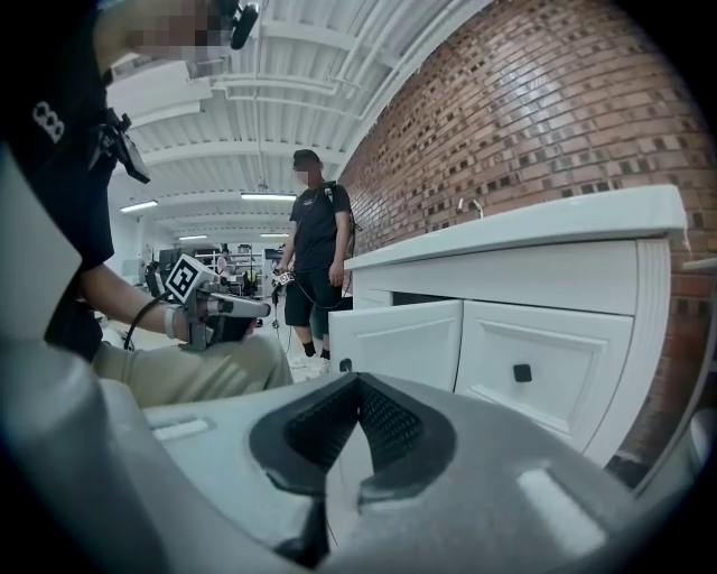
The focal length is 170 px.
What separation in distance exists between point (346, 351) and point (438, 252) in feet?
0.877

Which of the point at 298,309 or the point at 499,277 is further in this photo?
the point at 298,309

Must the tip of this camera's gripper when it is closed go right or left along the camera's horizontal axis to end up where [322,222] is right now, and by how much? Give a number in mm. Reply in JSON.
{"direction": "left", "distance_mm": 247}

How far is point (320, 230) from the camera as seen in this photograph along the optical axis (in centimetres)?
104.7

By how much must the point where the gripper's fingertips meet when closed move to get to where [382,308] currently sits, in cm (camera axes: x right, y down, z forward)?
(3.9, -2.1, 14.5)

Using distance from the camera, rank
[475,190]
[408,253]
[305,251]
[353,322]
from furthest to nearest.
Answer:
1. [305,251]
2. [475,190]
3. [408,253]
4. [353,322]

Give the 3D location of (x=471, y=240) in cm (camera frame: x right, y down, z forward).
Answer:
(19.1, -8.2, 26.0)

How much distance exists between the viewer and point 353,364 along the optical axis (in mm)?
231

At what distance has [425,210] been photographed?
3.231 ft

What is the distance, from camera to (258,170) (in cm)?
250.4

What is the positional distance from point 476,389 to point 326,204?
1166 millimetres

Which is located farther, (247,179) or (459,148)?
(247,179)

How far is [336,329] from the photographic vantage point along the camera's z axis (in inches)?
8.47

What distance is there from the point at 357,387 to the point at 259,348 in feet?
1.049

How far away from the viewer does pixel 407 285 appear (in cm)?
49.3

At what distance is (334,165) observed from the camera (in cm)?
265.5

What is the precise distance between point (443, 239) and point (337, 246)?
0.804 metres

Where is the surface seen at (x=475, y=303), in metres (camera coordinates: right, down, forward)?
(0.222, 0.031, 0.293)

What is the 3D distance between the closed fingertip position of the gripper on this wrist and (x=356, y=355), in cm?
13.3

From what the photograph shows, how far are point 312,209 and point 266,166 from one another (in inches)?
103.23

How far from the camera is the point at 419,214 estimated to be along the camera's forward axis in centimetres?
103.6

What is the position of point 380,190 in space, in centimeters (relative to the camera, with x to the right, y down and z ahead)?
(17.6, -90.2, 144.0)

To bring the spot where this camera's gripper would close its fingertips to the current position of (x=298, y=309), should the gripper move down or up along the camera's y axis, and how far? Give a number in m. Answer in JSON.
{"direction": "down", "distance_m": 0.108}

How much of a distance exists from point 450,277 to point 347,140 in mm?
2882

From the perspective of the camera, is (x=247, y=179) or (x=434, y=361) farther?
(x=247, y=179)

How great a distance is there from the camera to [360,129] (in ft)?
5.670

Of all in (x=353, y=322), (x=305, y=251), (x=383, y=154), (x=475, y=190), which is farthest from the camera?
(x=383, y=154)
